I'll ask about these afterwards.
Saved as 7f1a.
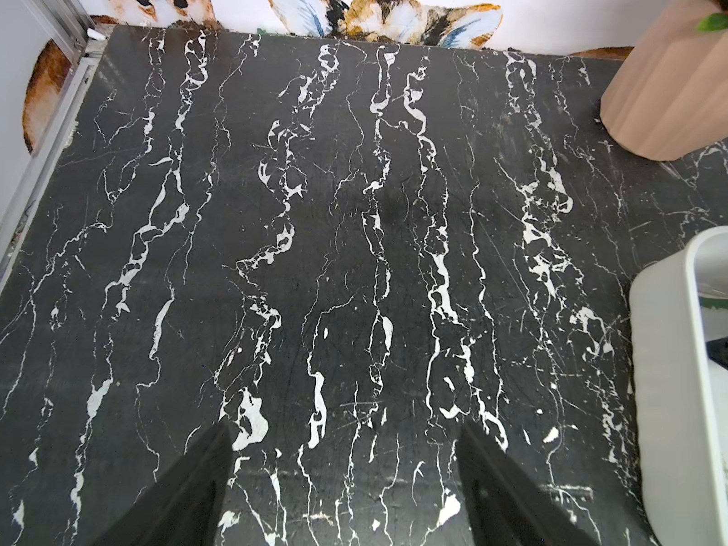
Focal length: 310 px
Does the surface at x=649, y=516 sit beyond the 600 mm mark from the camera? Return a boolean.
False
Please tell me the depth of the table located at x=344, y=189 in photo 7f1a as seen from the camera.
308 mm
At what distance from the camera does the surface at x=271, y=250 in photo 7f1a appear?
282 mm
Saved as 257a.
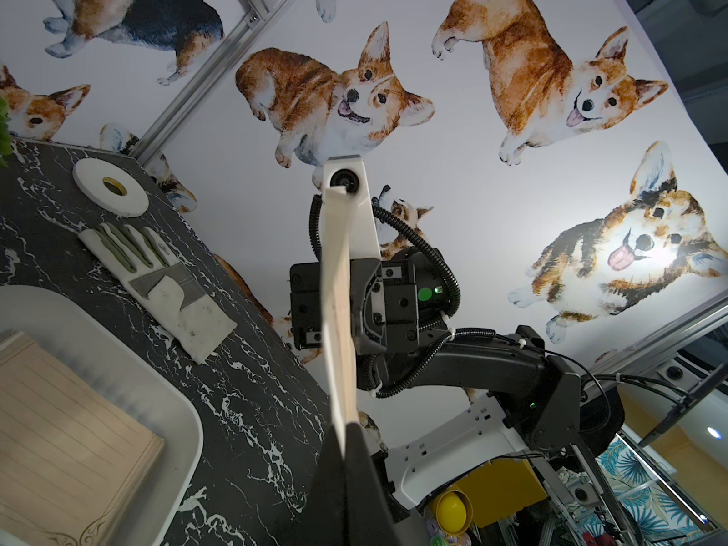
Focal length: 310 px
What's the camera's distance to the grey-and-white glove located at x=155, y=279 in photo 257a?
493 mm
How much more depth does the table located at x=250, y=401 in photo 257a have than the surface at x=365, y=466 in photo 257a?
450 mm
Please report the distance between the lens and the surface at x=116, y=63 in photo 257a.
484 mm
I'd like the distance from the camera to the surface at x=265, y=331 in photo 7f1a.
258 mm
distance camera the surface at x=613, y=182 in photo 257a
656 mm
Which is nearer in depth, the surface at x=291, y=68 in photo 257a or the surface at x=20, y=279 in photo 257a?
The surface at x=20, y=279 in photo 257a
